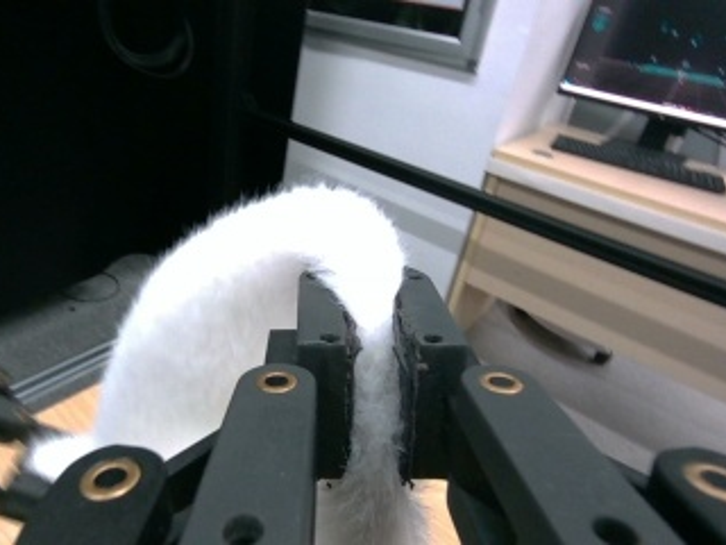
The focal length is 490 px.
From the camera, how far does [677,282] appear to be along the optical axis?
2.972 ft

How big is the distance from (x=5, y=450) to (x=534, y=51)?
1293mm

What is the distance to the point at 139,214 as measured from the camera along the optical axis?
5.480 ft

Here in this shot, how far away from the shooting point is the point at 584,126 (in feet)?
5.73

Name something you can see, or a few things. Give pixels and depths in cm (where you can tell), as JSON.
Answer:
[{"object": "light wooden desk", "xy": [631, 194], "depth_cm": 117.9}, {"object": "fur", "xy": [225, 296]}, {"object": "monitor", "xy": [690, 53], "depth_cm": 132.2}]

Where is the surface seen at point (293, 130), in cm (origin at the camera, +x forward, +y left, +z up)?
(132.1, 18.9, 38.4)

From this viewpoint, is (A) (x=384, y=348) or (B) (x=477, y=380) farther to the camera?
(A) (x=384, y=348)

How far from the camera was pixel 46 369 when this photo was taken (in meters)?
1.39

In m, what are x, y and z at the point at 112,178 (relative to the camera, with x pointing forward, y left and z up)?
(1.513, 0.805, 0.303)

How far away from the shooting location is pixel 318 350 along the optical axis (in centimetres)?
7.9

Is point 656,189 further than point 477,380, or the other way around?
point 656,189

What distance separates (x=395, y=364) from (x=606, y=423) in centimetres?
169.8

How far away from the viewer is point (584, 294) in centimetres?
134.8

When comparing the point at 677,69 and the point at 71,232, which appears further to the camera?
the point at 71,232

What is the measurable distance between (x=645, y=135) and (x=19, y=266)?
1925 millimetres

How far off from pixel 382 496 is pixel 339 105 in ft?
4.96

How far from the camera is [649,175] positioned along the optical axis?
1327 millimetres

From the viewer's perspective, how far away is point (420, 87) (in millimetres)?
1332
